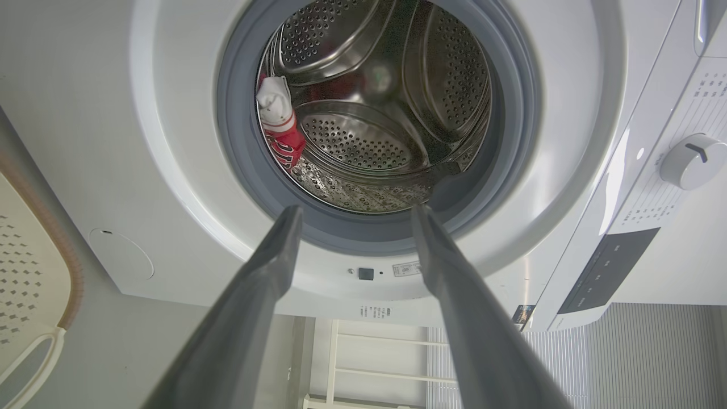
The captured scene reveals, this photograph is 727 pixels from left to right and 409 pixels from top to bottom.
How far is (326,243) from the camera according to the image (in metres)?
0.403

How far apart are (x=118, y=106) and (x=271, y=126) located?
0.178 meters

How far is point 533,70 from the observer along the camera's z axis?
0.265 metres

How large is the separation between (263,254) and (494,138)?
293 millimetres

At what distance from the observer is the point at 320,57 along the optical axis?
0.632 metres

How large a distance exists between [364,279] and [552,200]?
27.5 cm

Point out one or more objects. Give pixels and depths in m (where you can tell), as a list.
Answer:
- dial (690, 162)
- dark control panel (608, 272): 0.380 m

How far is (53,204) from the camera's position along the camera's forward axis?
1.323 ft

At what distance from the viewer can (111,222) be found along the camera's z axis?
404 millimetres

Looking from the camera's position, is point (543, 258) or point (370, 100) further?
point (370, 100)

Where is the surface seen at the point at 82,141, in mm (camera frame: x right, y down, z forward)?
(-346, -70, 333)

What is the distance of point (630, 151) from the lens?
0.279 meters

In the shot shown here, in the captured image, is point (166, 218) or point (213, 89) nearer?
point (213, 89)

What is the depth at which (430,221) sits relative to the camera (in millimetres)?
97

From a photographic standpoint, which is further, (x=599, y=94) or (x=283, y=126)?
(x=283, y=126)

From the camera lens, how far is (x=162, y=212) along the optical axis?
14.95 inches

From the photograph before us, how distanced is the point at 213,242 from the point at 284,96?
229mm

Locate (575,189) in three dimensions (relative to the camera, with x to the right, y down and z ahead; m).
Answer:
(0.239, -0.009, 0.307)
